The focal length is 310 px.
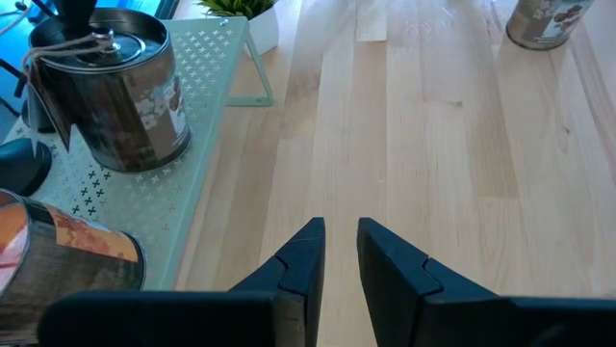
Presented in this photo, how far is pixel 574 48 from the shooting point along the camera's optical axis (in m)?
0.407

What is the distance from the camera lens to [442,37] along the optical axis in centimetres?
45.1

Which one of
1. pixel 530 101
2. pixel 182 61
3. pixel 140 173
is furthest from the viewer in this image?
pixel 530 101

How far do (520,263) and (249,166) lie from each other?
32.5 centimetres

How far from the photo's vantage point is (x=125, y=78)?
0.632 ft

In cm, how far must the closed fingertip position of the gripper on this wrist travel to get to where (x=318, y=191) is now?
27.1

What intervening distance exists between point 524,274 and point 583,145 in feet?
0.563

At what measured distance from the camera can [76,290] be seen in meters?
0.171

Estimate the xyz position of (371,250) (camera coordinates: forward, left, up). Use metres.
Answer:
(0.086, -0.017, -0.020)

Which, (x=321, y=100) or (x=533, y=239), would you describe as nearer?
(x=533, y=239)

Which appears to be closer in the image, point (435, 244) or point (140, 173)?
point (140, 173)

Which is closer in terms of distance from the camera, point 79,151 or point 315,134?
point 79,151

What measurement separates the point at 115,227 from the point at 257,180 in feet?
0.595

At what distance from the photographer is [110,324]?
0.035 metres

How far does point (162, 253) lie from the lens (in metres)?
0.230

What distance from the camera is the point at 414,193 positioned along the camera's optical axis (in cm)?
36.0

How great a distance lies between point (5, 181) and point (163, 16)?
1.369 feet

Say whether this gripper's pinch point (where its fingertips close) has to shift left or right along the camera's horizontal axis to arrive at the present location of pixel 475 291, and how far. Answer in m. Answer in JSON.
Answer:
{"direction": "right", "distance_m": 0.021}

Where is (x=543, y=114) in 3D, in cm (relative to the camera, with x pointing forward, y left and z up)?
(37.5, -28.3, 7.6)

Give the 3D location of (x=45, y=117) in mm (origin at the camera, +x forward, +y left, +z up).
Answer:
(295, 254, 57)

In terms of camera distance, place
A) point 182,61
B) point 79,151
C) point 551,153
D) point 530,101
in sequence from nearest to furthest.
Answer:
point 79,151
point 182,61
point 551,153
point 530,101

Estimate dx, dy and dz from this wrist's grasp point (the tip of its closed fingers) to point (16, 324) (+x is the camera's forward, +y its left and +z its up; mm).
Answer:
(39, 151, -52)

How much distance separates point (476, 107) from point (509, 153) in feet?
0.238

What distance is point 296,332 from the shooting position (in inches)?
1.90

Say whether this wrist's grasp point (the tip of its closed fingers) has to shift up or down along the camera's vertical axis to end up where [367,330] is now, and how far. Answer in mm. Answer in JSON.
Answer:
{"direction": "down", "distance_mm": 133}

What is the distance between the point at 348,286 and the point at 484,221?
0.162m

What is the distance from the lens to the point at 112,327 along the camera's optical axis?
3.5 centimetres
